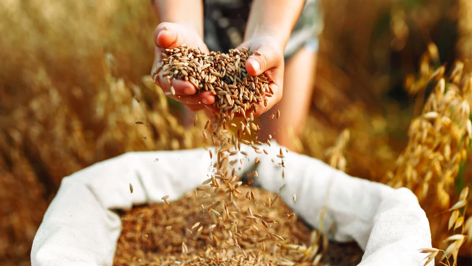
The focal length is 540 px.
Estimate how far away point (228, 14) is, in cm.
69.2
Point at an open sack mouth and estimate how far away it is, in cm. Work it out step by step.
Pixel: (224, 232)
Endpoints: (122, 228), (360, 249)
Span in the image = √((360 − 122)² + (249 − 228)²) = 239 px
Physical span ≈ 26.0 cm
Depth = focal length × physical span / span in the image = 540 × 26.0 / 239 = 58.7 cm
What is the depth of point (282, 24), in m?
0.559
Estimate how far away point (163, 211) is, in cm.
62.3
